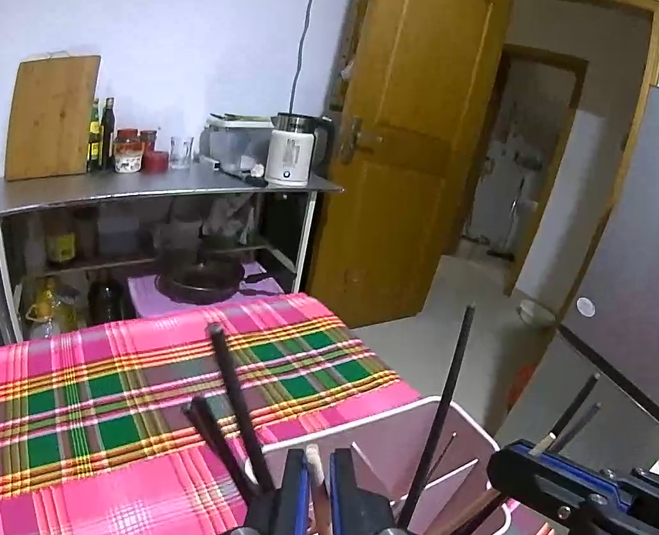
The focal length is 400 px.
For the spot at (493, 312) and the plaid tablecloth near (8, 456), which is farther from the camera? The spot at (493, 312)
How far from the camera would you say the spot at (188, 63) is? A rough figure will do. 132 cm
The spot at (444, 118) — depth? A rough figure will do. 167 cm
